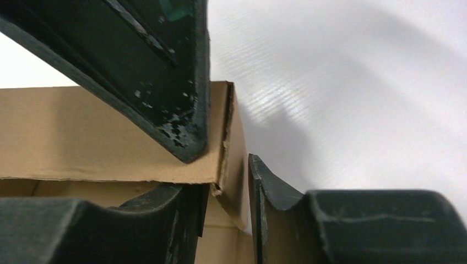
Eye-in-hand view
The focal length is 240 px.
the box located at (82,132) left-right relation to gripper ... left
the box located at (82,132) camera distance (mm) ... 107
